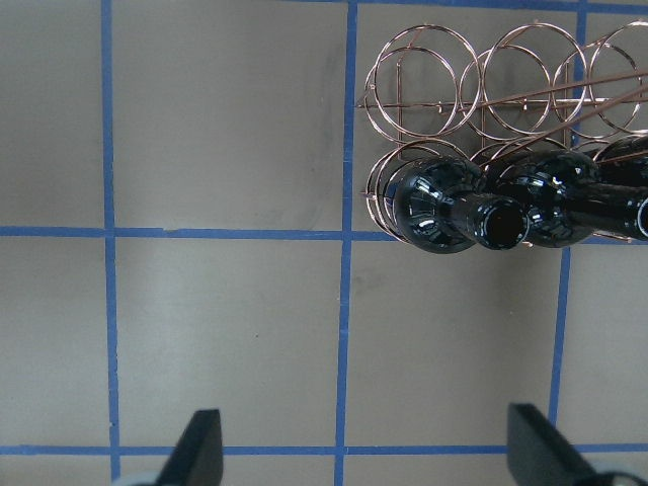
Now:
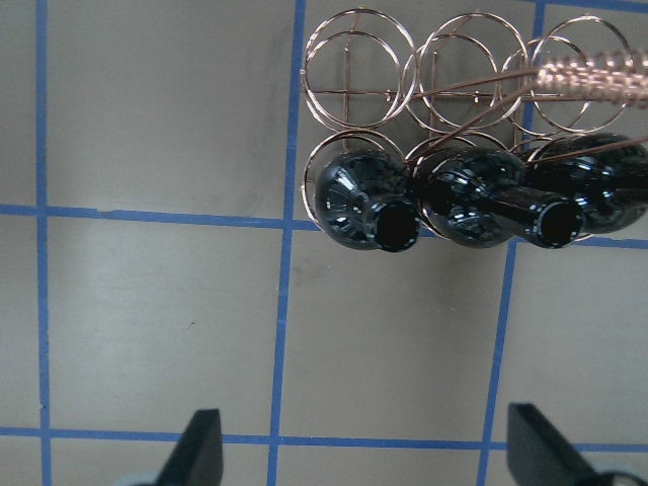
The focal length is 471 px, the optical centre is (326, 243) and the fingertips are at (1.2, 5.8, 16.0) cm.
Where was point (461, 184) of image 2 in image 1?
[536, 187]
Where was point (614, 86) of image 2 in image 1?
out of view
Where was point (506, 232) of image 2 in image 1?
[588, 230]
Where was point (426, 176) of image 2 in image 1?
[494, 182]
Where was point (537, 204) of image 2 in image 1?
[633, 199]
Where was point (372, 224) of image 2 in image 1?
[481, 224]
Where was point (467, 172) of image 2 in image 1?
[541, 175]
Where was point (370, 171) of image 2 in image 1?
[449, 177]
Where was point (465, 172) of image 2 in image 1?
[539, 175]
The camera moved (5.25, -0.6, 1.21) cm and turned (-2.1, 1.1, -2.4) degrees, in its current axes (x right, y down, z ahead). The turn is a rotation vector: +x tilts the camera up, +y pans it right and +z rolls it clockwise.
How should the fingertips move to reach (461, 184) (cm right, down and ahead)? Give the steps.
Same point in image 1: (536, 187)
Lens distortion: small
Without the rotation = (536, 187) rotated by (2.1, -1.1, 2.4) degrees = (529, 179)
Disparity in x = 529 - 461 = 68 px
Pixels from centre = 529 - 326 = 203 px
Depth = (focal length × move right - pixels from centre × move ahead) / disparity = (471 × 5.25 - 203 × 1.21) / 68 = (2472.75 - 245.63) / 68 = 2227.12 / 68 = 32.8 cm
Right of the camera = (x - centre x) × depth / focal length = (461 - 326) × 32.8 / 471 = 9.4 cm
Down from the camera = (y - centre y) × depth / focal length = (184 - 243) × 32.8 / 471 = -4.1 cm
From the fingertips = (right, down, depth) - fingertips = (9.4, -4.1, 32.8) - (1.2, 5.8, 16.0) = (8.2, -9.9, 16.8) cm
Between the fingers? no
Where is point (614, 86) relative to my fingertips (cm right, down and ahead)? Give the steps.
Same point in image 1: out of view, so can't triangulate
Estimated depth ≈ 24.7 cm
Right of the camera = (x - centre x) × depth / focal length = (614 - 326) × 24.7 / 471 = 15.1 cm
Down from the camera = (y - centre y) × depth / focal length = (86 - 243) × 24.7 / 471 = -8.2 cm
From the fingertips = (right, down, depth) - fingertips = (15.1, -8.2, 24.7) - (1.2, 5.8, 16.0) = (13.9, -14.0, 8.7) cm
Between the fingers? no
